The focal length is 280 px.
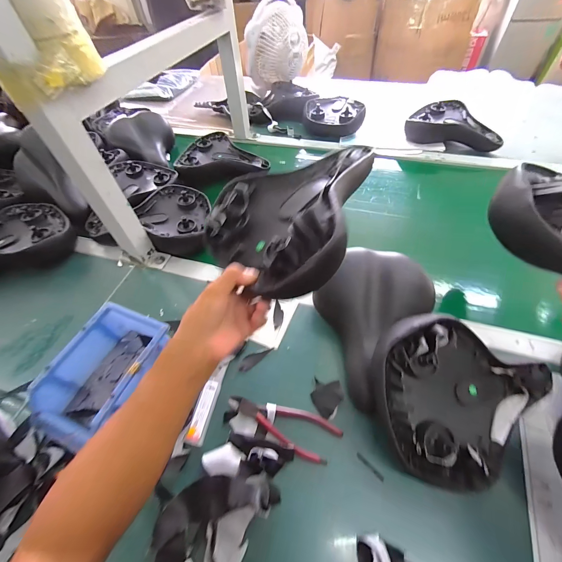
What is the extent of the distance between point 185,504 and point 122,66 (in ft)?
2.221

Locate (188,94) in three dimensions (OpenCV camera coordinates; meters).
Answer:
(-0.414, -0.838, 1.245)

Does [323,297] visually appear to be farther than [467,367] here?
Yes

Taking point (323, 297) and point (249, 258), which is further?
point (323, 297)

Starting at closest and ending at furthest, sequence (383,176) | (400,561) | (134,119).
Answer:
(400,561) → (383,176) → (134,119)

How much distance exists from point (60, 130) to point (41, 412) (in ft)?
1.244

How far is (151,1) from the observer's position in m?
1.763

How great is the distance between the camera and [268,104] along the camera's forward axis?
3.126ft

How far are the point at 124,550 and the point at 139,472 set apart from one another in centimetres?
14.3

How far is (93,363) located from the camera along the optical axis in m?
0.431

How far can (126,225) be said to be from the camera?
50.9 centimetres

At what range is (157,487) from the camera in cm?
34.7

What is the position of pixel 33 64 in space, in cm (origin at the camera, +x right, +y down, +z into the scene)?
(-29.1, -25.4, 32.6)

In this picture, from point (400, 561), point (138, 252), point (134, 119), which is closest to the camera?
point (400, 561)

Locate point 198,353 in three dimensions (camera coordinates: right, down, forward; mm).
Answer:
(-82, 72, 274)

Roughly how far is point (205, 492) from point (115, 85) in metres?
0.628

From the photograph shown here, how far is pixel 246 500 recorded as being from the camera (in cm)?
31.5

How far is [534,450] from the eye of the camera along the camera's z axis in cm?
35.2

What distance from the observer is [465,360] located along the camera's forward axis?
0.341 meters

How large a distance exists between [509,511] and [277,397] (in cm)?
34.4

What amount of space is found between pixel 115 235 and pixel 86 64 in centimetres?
26.2

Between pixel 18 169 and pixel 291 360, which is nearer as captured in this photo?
pixel 291 360

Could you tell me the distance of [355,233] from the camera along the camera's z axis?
2.217 ft
